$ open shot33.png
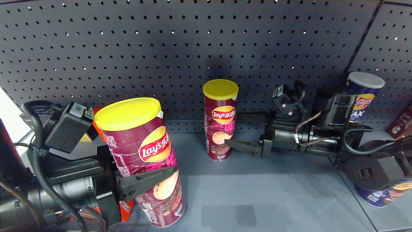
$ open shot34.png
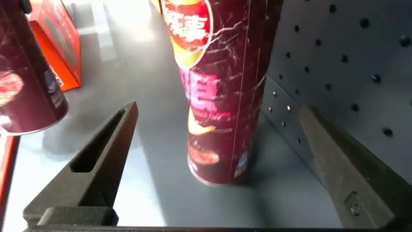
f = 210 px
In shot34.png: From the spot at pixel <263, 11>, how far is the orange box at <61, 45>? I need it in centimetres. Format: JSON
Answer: {"estimate_cm": 29.6}
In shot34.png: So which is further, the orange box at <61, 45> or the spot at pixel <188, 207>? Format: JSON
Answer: {"estimate": "orange box at <61, 45>"}
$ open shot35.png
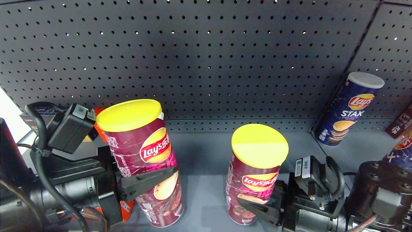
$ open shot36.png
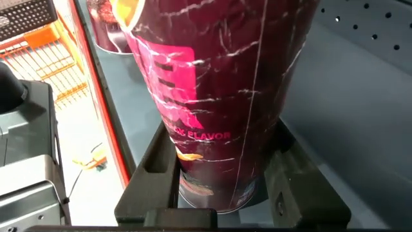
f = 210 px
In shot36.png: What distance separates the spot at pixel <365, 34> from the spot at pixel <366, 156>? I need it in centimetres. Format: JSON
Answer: {"estimate_cm": 15.4}
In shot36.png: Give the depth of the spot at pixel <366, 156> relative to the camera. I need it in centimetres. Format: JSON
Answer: {"estimate_cm": 17.7}
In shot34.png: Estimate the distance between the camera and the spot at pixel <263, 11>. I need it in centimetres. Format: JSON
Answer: {"estimate_cm": 9.1}
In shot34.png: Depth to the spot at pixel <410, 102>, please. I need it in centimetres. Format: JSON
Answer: {"estimate_cm": 11.5}
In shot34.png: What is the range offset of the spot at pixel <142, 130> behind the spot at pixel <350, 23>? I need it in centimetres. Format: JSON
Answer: {"estimate_cm": 12.5}
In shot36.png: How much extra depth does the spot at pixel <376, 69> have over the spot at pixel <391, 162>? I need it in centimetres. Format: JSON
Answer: {"estimate_cm": 5.9}
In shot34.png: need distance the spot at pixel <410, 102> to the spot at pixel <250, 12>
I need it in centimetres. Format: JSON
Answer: {"estimate_cm": 10.5}
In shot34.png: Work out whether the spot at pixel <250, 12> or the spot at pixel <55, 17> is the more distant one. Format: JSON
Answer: {"estimate": "spot at pixel <55, 17>"}
